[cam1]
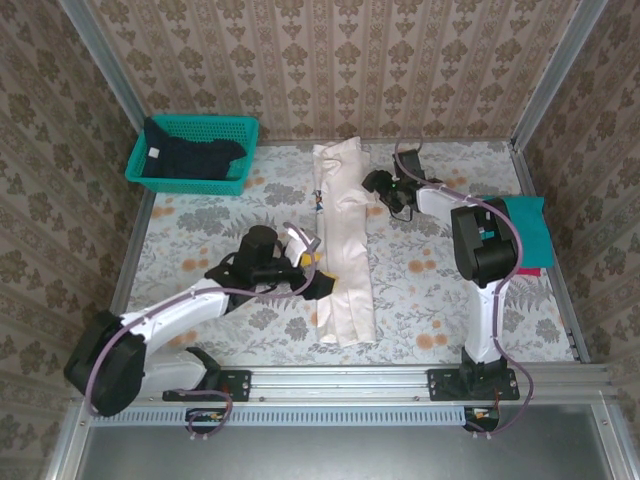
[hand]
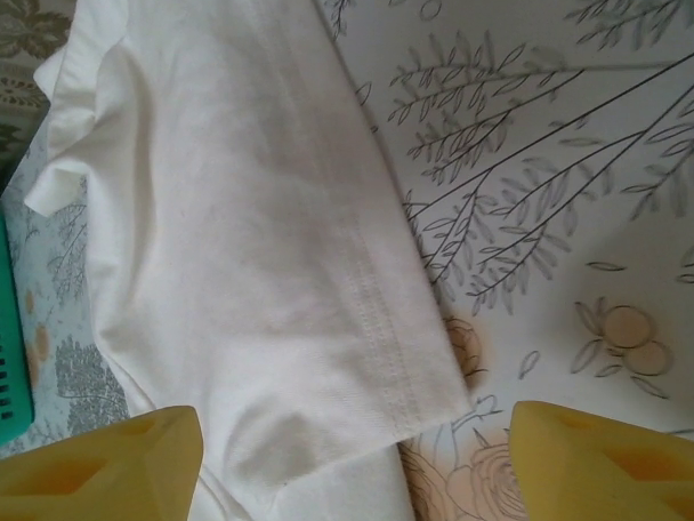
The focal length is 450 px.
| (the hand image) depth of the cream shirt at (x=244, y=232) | 15 cm |
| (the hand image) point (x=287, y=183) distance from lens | 15 cm |
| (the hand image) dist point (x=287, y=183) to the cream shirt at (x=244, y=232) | 2 cm |
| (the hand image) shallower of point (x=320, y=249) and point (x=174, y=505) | point (x=174, y=505) |
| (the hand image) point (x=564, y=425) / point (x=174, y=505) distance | 7 cm |
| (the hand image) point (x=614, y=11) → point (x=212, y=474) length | 20 cm |
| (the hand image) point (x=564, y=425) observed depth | 8 cm |
